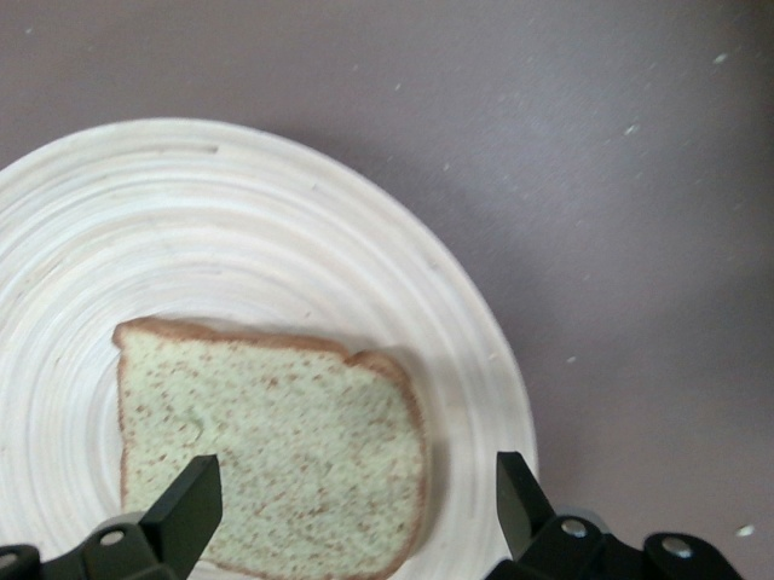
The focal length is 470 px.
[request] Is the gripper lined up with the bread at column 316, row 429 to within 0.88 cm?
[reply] No
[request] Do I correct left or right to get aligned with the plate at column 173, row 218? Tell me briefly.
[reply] I'd say left.
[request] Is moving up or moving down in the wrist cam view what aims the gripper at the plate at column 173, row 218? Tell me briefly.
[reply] The gripper should go up.
